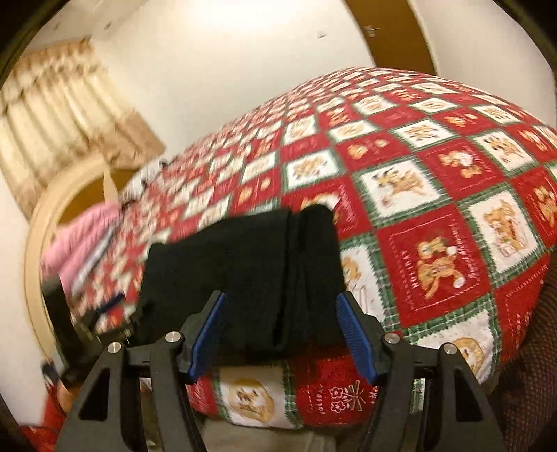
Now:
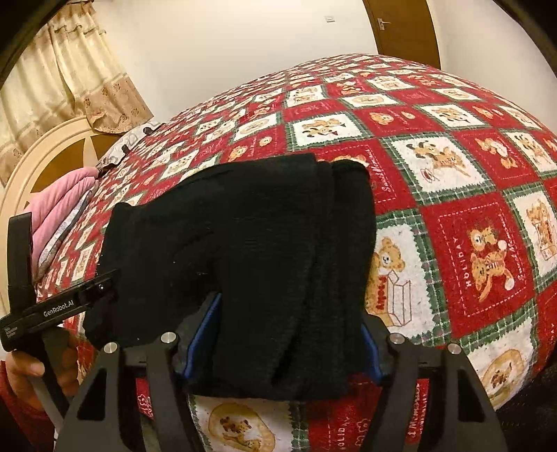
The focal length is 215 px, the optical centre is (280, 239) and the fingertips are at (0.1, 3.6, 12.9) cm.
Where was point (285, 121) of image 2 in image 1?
[281, 162]
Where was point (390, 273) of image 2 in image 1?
[349, 281]
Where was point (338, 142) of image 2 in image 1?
[319, 182]
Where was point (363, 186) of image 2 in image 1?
[326, 223]
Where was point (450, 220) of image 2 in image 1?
[401, 237]
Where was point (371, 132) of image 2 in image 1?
[346, 168]
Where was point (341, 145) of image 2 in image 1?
[320, 185]
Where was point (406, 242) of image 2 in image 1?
[362, 258]
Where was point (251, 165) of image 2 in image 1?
[251, 213]
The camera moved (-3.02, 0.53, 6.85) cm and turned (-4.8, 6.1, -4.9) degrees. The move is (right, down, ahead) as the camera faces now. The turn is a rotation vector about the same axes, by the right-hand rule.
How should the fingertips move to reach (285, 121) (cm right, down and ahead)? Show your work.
Same point in image 1: (281, 162)
Lens distortion: large, but it has little effect on this depth
Corrected for the turn = (281, 162) rotated by (4.8, -6.1, 4.9) degrees = (265, 140)
Parallax in x = 265 - 285 = -20 px
Pixels from centre = 265 - 280 = -15 px
Depth = (focal length * move right - pixels from centre * move ahead) / parallax = (215 * (-3.02) - (-15) * 6.85) / (-20) = (-649.3 - (-102.75)) / (-20) = -546.55 / (-20) = 27.3 cm
Right of the camera: about 0.7 cm
Down from the camera: about -17.0 cm
Offset = (right, down, depth) - fingertips = (0.7, -17.0, 27.3) - (0.1, 3.6, 12.9) = (0.6, -20.6, 14.4) cm
Between the fingers? no
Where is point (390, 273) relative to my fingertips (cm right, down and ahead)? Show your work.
Same point in image 1: (349, 281)
Lens distortion: too large to triangulate
Depth by eye: about 11.8 cm
Right of the camera: about 6.7 cm
Down from the camera: about 2.1 cm
Offset = (right, down, depth) - fingertips = (6.7, 2.1, 11.8) - (0.1, 3.6, 12.9) = (6.6, -1.5, -1.1) cm
Between the fingers? no
